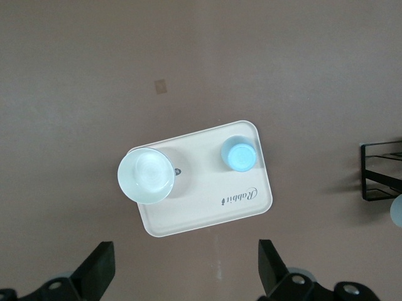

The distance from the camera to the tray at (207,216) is 570 mm.
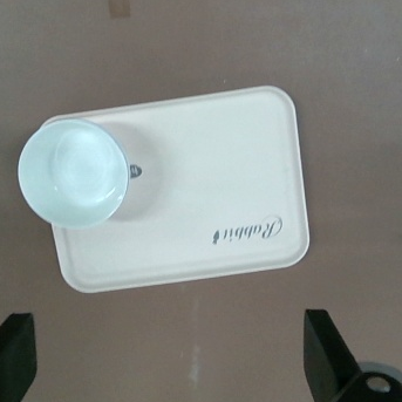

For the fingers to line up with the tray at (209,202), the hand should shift 20 mm right.
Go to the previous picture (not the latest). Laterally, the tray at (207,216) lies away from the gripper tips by 20 mm right.
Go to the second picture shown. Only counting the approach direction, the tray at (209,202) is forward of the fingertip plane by 381 mm.
